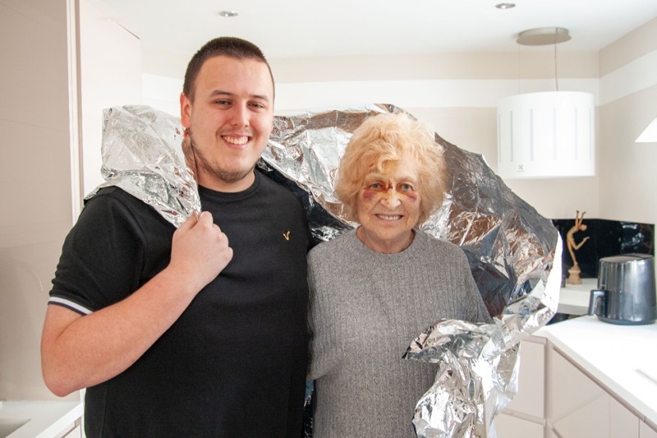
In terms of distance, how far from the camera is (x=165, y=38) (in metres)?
3.36

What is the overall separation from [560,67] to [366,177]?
9.19 ft

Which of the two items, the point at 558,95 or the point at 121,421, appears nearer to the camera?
the point at 121,421

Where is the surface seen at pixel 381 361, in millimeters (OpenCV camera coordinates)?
(118, 317, 1229)

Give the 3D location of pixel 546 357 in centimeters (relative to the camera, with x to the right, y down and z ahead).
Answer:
(97, 62, 246)

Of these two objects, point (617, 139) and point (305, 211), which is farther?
point (617, 139)

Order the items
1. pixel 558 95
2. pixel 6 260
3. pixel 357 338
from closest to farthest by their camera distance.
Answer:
pixel 357 338 → pixel 6 260 → pixel 558 95

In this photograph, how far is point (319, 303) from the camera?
4.28ft

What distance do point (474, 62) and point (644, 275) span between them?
5.94 feet

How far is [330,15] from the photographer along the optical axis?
2.84 m

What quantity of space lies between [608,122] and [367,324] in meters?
2.75

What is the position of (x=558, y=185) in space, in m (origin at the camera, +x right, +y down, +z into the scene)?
(1.50, -0.22, 3.58)

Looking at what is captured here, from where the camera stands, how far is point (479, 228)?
1.43 m

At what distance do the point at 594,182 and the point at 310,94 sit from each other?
6.35 ft

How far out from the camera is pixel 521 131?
10.4 feet

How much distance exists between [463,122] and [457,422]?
2746 mm

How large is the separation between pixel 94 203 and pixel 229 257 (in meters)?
0.28

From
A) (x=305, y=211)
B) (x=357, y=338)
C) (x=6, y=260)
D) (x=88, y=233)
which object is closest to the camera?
(x=88, y=233)

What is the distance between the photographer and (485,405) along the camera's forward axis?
3.91 ft

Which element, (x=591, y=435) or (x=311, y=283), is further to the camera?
(x=591, y=435)

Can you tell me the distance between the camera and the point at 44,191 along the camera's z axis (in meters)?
1.84

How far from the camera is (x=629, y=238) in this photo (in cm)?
306

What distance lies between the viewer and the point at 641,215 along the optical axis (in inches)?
116
